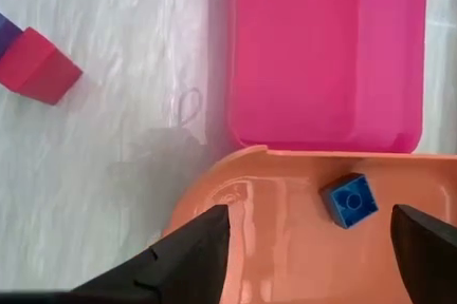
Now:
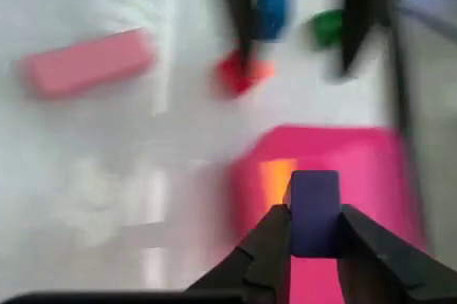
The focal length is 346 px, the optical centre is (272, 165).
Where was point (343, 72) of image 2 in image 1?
moved
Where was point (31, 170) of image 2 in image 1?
out of view
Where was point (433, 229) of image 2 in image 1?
out of view
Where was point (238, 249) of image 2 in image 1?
on the gripper
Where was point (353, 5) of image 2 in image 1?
moved
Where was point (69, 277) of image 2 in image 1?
[121, 14]
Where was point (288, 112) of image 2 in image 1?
out of view
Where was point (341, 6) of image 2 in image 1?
moved
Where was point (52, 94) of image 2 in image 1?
out of view
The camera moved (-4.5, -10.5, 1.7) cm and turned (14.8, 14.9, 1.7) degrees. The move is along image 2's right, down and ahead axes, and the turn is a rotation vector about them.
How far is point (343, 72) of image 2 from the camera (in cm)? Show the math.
Match in image 1: it moved, so can't triangulate
Depth: about 15.7 cm
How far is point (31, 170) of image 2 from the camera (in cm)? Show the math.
Match in image 1: out of view, so can't triangulate
Depth: about 19.9 cm
